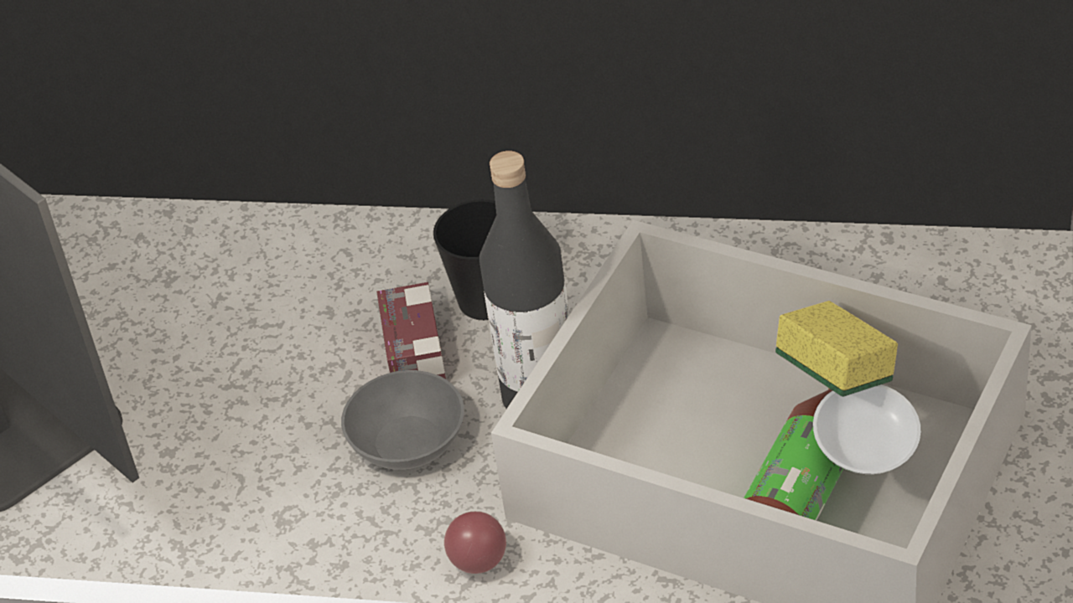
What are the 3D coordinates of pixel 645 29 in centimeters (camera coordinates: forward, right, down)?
(251.0, 11.9, -29.9)

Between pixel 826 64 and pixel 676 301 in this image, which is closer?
pixel 676 301

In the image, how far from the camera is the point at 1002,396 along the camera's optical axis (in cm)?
203.3

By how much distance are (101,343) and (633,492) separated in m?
0.646

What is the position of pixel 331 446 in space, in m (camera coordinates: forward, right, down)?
(2.214, -0.199, 0.141)

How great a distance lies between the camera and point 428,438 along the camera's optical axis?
2.204 meters

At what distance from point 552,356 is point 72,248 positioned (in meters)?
0.634

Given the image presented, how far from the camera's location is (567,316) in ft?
7.053

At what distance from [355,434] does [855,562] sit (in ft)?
1.725

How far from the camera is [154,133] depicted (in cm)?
274.1

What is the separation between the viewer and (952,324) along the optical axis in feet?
6.882

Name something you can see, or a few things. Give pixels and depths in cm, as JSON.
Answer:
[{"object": "bowl", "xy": [403, 419], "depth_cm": 222.5}, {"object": "ball", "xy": [474, 542], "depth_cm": 204.5}]

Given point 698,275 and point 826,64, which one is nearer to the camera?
point 698,275

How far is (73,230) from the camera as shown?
247.8 cm

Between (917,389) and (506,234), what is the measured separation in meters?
0.433

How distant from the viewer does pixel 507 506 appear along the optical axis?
2.111 m

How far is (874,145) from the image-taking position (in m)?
2.575

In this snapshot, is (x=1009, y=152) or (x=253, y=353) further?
(x=1009, y=152)
